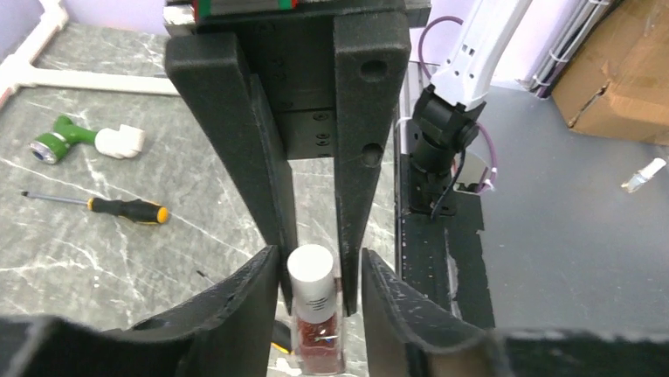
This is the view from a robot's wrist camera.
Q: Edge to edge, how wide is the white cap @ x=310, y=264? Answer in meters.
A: 0.014 m
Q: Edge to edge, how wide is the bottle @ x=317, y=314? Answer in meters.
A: 0.018 m
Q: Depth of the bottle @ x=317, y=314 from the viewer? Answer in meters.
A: 0.141 m
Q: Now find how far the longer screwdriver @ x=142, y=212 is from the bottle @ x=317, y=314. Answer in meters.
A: 0.415 m
